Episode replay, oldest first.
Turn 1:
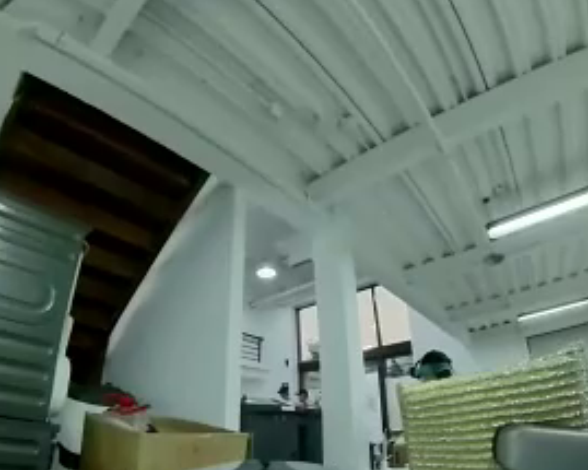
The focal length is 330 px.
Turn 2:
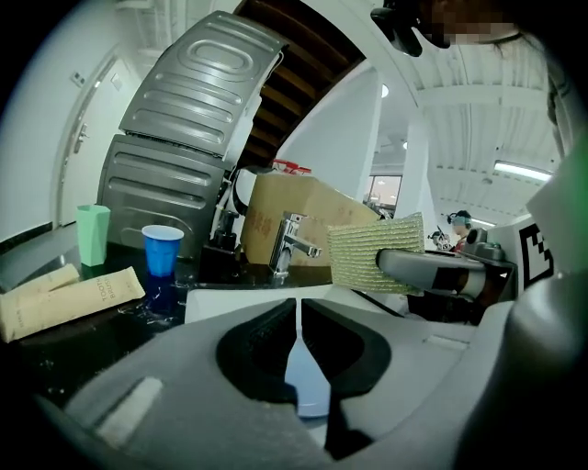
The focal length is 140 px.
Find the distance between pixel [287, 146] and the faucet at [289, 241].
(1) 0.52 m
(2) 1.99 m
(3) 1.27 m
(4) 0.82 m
(2)
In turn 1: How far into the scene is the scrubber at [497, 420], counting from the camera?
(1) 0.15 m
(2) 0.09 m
(1)
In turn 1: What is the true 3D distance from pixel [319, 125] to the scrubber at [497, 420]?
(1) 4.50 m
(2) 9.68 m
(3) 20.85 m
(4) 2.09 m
(4)
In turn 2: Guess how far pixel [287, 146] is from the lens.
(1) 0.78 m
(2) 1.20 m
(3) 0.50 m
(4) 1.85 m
(4)
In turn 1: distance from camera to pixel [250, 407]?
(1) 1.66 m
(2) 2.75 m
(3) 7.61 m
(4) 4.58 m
(1)
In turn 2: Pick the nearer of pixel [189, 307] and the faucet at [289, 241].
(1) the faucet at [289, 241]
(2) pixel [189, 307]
(2)
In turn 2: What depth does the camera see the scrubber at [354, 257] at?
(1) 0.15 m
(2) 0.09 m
(1)
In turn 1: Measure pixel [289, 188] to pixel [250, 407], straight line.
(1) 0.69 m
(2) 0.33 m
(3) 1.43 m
(3)
